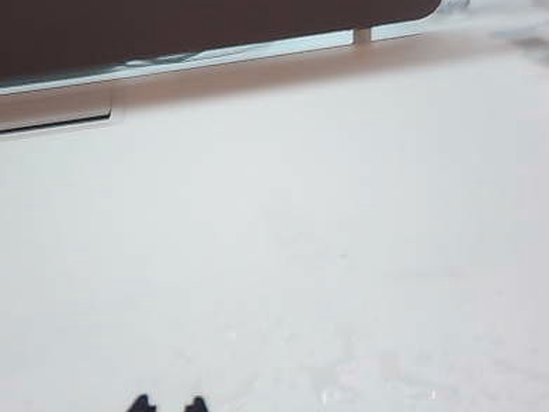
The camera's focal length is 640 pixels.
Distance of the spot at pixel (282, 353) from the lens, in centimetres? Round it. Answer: 34 centimetres, roughly.
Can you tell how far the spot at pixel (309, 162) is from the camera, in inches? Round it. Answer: Depth: 21 inches.
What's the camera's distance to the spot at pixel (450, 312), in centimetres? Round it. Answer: Depth: 36 centimetres.
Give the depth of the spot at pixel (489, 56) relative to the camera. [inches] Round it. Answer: About 28 inches from the camera.
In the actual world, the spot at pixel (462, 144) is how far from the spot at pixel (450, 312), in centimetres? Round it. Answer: About 21 centimetres apart.
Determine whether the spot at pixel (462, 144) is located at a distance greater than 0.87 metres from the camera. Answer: Nope.
